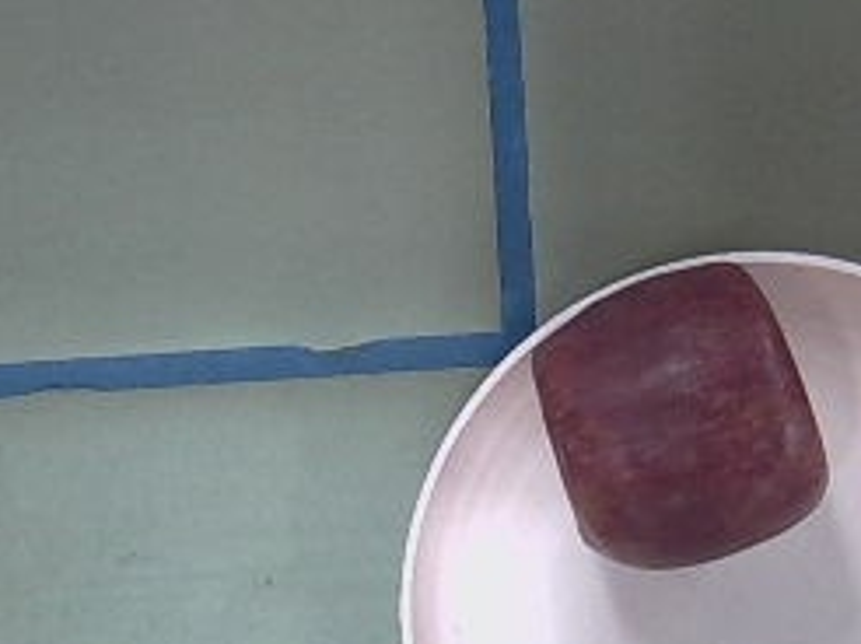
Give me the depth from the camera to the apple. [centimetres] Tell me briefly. The camera is separated from the apple by 39.3 centimetres.
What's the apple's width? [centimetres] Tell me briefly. The apple measures 6.2 centimetres across.
